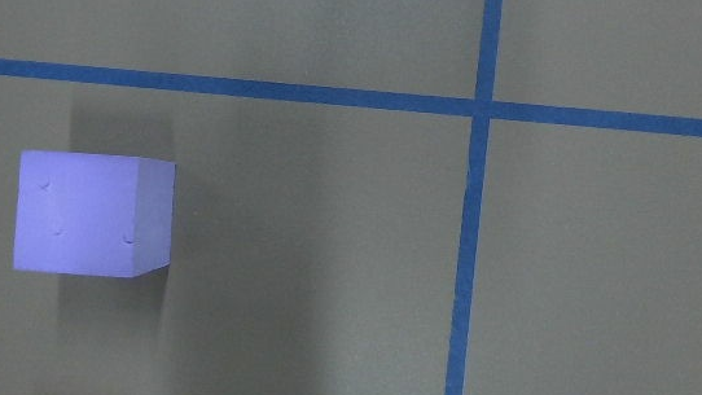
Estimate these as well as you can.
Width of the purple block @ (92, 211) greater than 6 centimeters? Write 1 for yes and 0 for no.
1
